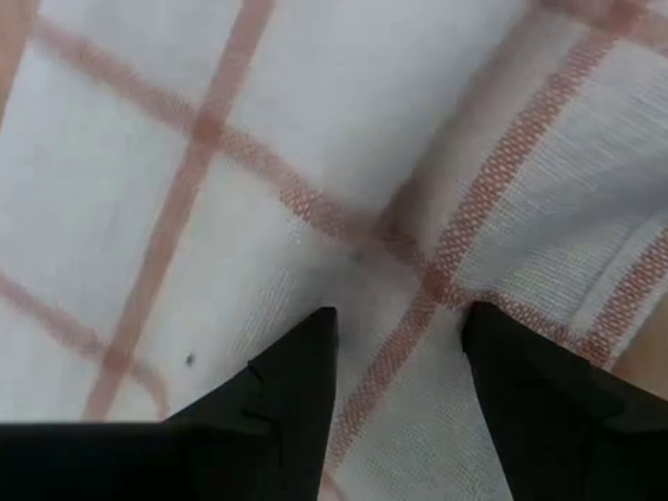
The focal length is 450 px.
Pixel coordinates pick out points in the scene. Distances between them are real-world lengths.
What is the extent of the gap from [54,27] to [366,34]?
3.30 inches

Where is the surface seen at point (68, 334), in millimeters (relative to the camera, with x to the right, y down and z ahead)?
(-75, 24, 134)

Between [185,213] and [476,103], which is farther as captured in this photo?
[185,213]

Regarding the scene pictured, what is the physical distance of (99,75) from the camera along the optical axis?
4.72 inches

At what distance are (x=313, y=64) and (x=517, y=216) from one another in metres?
0.056

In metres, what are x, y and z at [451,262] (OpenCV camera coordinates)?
(0.026, 0.003, 0.100)

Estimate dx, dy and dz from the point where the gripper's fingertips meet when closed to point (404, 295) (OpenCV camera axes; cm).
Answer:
(-0.2, -0.9, -0.4)

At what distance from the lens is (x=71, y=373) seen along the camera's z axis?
0.446ft

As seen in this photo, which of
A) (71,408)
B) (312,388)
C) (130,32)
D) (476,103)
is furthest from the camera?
(71,408)

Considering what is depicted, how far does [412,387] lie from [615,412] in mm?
53

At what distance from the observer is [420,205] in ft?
0.331

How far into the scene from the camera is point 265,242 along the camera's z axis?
110 mm

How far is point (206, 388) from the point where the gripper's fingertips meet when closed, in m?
0.056

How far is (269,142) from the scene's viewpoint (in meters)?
0.107

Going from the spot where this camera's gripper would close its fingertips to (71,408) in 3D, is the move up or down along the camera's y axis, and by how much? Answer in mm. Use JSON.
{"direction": "down", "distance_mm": 27}

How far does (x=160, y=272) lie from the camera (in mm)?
122

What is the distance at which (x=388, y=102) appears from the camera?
98 millimetres

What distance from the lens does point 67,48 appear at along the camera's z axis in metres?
0.122

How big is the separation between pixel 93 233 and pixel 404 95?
0.090 m

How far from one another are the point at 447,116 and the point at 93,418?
12.8cm

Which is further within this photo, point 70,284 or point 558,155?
point 70,284

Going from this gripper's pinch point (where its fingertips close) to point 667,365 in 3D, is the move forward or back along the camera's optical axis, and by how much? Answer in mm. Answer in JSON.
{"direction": "back", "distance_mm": 20}

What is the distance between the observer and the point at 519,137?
9.2cm

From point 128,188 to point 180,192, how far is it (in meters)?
0.015

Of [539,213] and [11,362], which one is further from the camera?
[11,362]

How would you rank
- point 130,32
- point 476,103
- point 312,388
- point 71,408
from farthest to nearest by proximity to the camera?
point 71,408
point 130,32
point 476,103
point 312,388

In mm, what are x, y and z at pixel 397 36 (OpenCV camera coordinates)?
(13, -45, 95)
